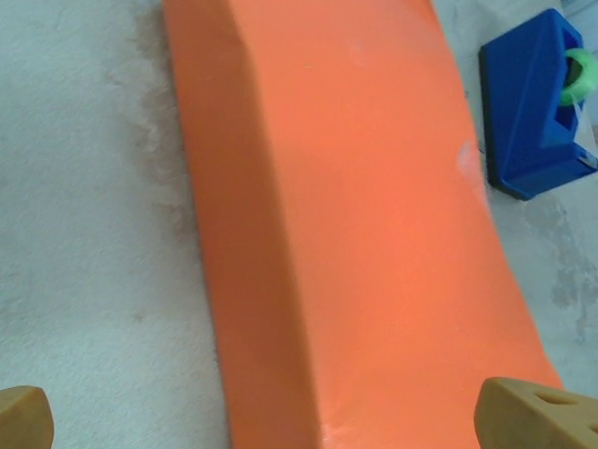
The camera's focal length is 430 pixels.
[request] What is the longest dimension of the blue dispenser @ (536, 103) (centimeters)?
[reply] 15.6 cm
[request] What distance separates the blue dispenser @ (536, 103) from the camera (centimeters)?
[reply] 36.8 cm
